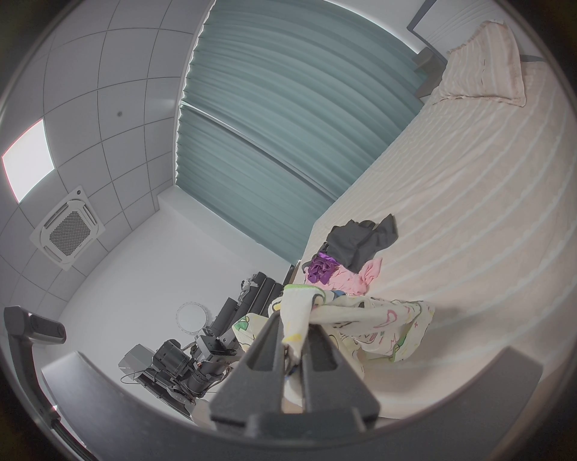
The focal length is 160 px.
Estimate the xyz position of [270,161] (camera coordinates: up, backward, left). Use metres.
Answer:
(0.830, -1.783, 0.207)

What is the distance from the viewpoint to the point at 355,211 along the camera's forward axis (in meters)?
0.93

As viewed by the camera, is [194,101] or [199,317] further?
[199,317]

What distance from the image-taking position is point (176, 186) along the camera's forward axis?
2638mm

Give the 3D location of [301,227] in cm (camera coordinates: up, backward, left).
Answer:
(5.1, -231.3, -20.2)

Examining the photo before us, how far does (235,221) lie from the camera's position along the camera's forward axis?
269.7 cm

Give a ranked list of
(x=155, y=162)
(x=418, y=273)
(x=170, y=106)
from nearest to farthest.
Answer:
(x=418, y=273) < (x=170, y=106) < (x=155, y=162)

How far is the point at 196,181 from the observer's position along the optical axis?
240.6 cm

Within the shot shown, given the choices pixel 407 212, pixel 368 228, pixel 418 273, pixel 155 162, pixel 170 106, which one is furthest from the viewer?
pixel 155 162

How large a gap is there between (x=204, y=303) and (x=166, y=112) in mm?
2926

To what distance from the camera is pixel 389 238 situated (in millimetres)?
491

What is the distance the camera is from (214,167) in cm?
210.7

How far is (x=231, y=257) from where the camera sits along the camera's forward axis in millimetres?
2635

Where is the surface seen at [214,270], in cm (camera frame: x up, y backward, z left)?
(-71.7, -255.6, 130.7)

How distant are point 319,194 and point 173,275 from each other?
2604 mm

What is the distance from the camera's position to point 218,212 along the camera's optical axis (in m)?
2.71

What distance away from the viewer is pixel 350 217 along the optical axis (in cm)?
96.4

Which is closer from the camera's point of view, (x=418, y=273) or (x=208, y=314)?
(x=418, y=273)

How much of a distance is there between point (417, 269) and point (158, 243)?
10.881 ft

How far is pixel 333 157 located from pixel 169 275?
9.678 feet

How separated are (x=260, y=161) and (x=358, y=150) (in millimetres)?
1136

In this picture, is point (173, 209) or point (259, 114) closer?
point (259, 114)

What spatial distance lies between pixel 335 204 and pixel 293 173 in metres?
0.67
